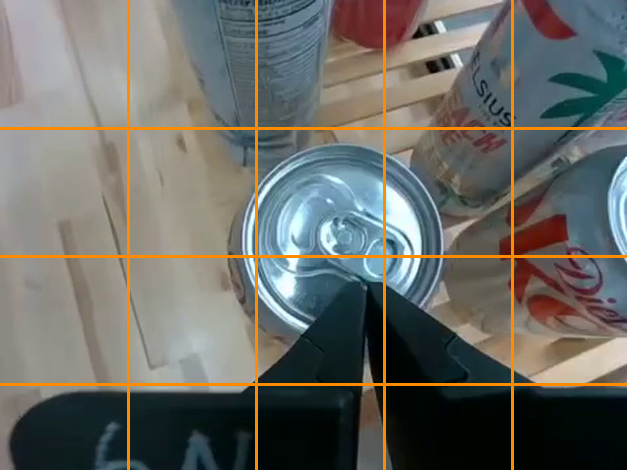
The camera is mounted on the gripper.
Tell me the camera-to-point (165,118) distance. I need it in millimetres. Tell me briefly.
425 mm.
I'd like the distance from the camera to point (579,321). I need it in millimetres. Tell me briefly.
Roughly 138 mm.
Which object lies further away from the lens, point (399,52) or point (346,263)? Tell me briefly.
Point (399,52) is the farther one.
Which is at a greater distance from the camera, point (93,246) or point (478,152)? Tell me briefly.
I'd go with point (93,246).
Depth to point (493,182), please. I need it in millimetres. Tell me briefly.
Looks like 188 mm.
